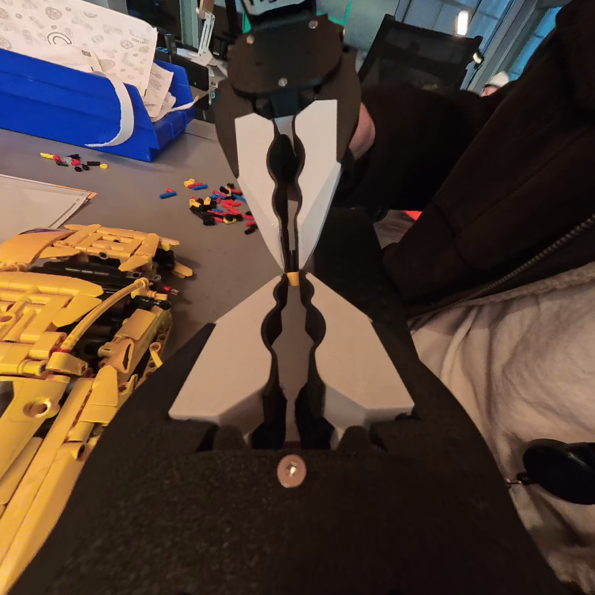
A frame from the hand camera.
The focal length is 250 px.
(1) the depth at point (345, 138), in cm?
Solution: 14.2 centimetres
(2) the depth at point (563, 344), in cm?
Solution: 14.0 centimetres
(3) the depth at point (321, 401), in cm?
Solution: 7.2 centimetres
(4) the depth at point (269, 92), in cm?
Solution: 15.3 centimetres
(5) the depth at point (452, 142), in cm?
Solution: 26.1 centimetres
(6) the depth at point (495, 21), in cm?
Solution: 446.4 centimetres
